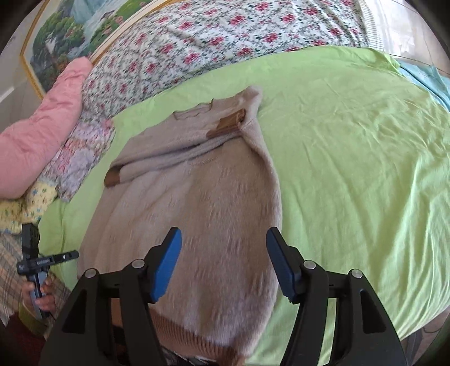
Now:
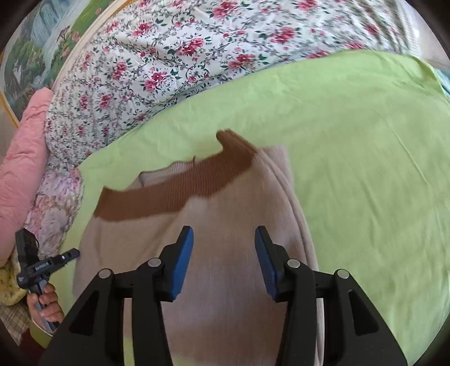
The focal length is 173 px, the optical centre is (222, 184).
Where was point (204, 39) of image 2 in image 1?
[224, 37]
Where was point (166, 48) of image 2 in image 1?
[201, 40]
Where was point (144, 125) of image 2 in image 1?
[177, 87]
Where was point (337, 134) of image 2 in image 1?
[291, 85]
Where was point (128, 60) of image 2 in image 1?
[175, 43]
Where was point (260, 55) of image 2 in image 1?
[256, 48]
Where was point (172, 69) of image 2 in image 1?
[203, 52]
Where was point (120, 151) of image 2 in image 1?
[156, 103]
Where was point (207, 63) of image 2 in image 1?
[225, 51]
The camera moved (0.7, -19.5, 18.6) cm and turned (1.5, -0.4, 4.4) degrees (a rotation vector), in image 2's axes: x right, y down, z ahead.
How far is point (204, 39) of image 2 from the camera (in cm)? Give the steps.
Same point in image 1: (224, 37)
Lens distortion: too large to triangulate
Estimated depth ≈ 24.6 cm
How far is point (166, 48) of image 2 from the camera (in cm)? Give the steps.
Same point in image 1: (201, 40)
Lens distortion: too large to triangulate
Estimated depth ≈ 24.8 cm
